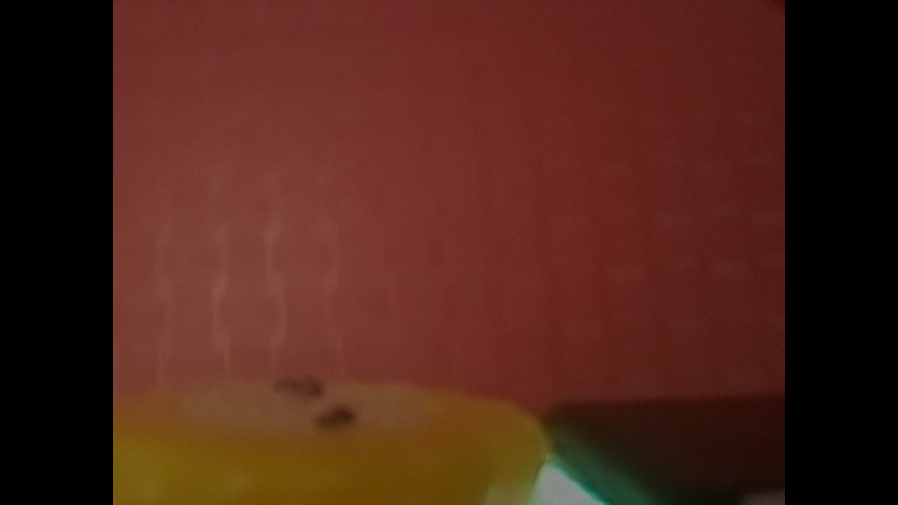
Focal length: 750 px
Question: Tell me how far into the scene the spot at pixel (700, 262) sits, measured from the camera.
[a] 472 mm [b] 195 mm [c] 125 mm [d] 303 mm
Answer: c

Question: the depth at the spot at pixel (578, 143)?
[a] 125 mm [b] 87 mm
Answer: a

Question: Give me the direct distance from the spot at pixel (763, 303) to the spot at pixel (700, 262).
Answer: 12 mm

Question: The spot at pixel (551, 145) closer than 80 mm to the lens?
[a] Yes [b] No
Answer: b

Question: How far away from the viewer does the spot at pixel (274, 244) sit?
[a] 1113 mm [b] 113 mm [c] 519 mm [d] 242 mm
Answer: b

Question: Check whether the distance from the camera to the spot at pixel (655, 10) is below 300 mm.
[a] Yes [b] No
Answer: a

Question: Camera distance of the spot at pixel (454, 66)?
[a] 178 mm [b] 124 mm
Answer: b

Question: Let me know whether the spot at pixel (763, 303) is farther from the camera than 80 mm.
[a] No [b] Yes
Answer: b

